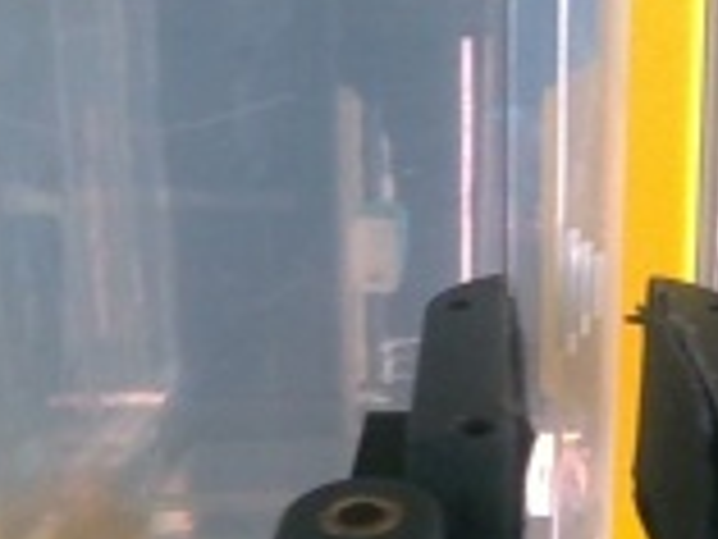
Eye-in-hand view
Find the depth of the spot at pixel column 377, row 125. A rough figure will do.
=> 7 inches
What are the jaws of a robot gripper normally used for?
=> Grasping and holding objects
Which is nearest the camera out of the spot at pixel column 212, row 171 and the spot at pixel column 455, row 491?
=> the spot at pixel column 455, row 491
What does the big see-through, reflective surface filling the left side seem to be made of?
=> Glass or clear plastic
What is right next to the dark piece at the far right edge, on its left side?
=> A yellow vertical strip is just to the left of that dark piece.
Are the camera and the yellow divider at column 656, row 134 separated by more than 6 inches?
=> no
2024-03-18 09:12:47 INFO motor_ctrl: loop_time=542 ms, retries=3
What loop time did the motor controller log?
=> The logged loop time was 542 ms.
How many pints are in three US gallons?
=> 24 pints
